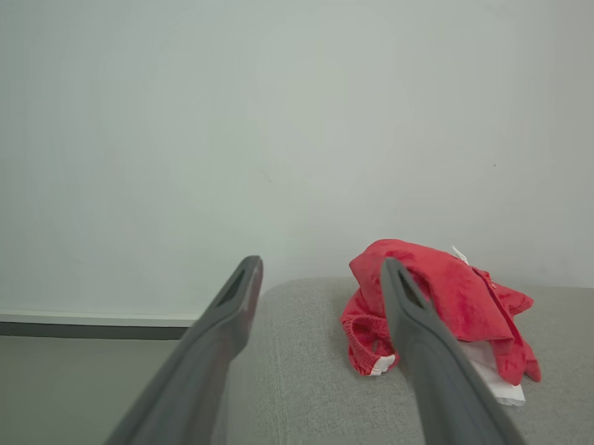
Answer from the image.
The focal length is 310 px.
Operator: Check whether the distance from the camera to the spot at <143, 48> exceeds 300 mm. Write 1 for yes and 0 for no.
Robot: 1
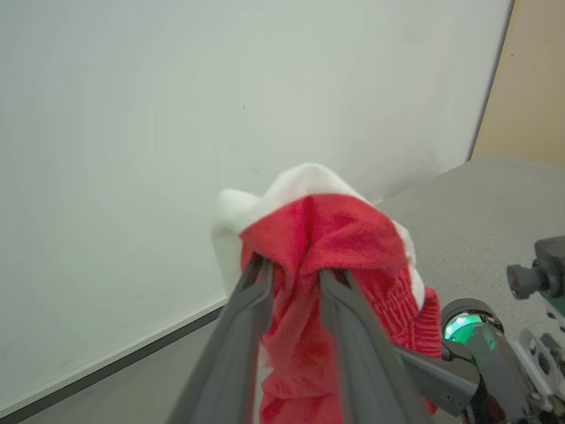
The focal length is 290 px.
Operator: Check whether the distance from the camera to the spot at <439, 59> exceeds 2000 mm. Write 1 for yes and 0 for no.
Robot: 0
